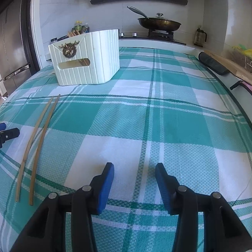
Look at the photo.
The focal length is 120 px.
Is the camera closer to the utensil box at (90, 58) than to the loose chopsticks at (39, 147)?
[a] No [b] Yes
[a] No

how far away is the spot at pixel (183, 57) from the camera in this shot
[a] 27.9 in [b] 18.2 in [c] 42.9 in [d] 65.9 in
[b] 18.2 in

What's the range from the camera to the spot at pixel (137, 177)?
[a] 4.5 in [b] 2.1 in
[a] 4.5 in

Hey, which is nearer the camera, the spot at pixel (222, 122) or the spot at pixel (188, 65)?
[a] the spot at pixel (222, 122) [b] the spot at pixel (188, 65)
[a] the spot at pixel (222, 122)

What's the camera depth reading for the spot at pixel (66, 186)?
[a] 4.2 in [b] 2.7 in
[a] 4.2 in

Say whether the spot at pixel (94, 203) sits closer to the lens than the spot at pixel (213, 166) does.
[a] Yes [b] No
[a] Yes

